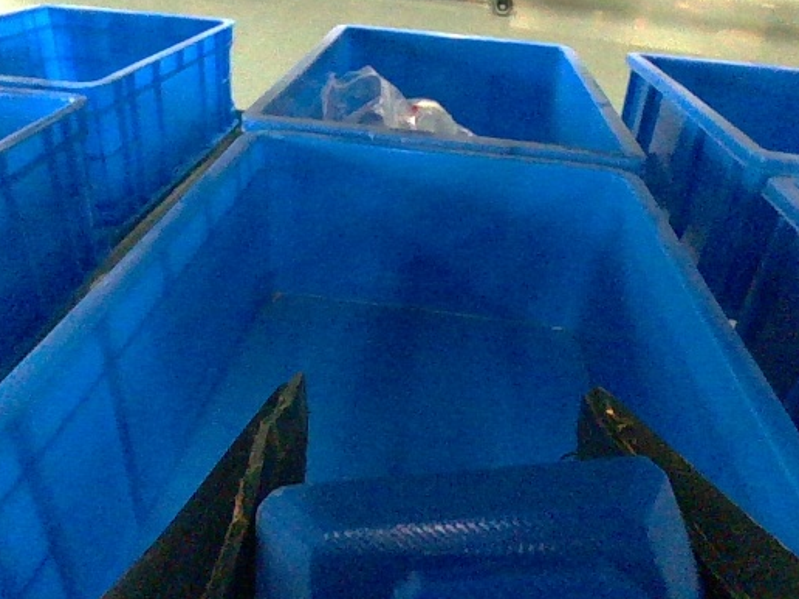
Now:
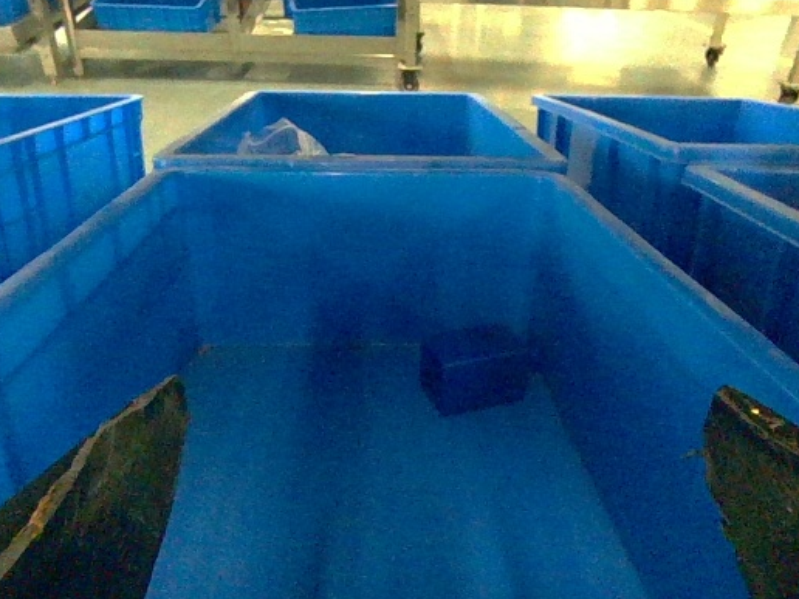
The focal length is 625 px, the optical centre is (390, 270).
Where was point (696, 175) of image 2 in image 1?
[776, 190]
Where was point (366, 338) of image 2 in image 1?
[425, 304]
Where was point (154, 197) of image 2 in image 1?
[242, 164]
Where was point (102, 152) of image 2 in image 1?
[194, 81]
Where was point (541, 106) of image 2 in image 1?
[634, 68]
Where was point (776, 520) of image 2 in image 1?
on the gripper
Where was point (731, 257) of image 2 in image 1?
[794, 282]
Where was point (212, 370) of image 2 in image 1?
[282, 320]
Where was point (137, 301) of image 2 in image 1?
[222, 264]
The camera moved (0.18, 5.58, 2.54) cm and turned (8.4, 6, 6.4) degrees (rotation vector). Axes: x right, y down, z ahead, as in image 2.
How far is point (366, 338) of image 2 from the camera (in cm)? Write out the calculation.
Match in image 1: (425, 304)
Lens distortion: small
Without the rotation = (425, 304) rotated by (-8.4, -6, -6.4) degrees = (368, 397)
Shift in y = 397 - 338 = 59 px
Pixels from centre = 397 - 270 = 127 px
Depth = (focal length * move down - pixels from centre * move ahead) / shift = (625 * 5.58 - 127 * 2.54) / 59 = (3487.5 - 322.58) / 59 = 3164.92 / 59 = 53.6 cm
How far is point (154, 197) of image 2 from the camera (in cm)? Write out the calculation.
Match in image 1: (242, 164)
Lens distortion: small
Without the rotation = (242, 164) rotated by (-8.4, -6, -6.4) degrees = (167, 276)
Shift in y = 276 - 197 = 79 px
Pixels from centre = 276 - 270 = 6 px
Depth = (focal length * move down - pixels from centre * move ahead) / shift = (625 * 5.58 - 6 * 2.54) / 79 = (3487.5 - 15.24) / 79 = 3472.26 / 79 = 44.0 cm
